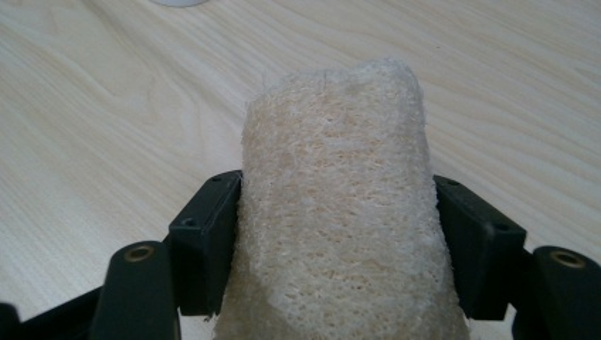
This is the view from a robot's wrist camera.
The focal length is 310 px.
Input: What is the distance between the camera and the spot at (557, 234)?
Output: 15.8 centimetres
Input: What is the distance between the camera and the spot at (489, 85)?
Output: 19.5 centimetres
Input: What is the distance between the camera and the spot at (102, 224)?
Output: 15.5 centimetres
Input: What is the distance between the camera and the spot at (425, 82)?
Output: 19.4 centimetres
